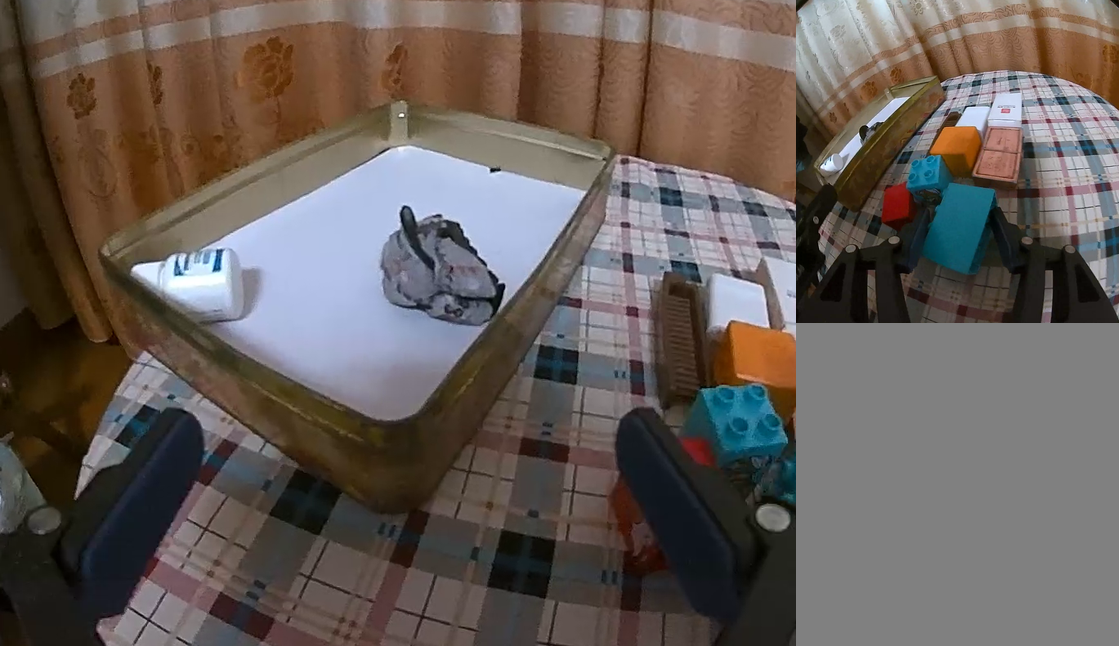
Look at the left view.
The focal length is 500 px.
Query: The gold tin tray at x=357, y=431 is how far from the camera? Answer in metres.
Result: 0.148 m
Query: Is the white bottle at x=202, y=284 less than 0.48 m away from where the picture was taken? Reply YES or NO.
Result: YES
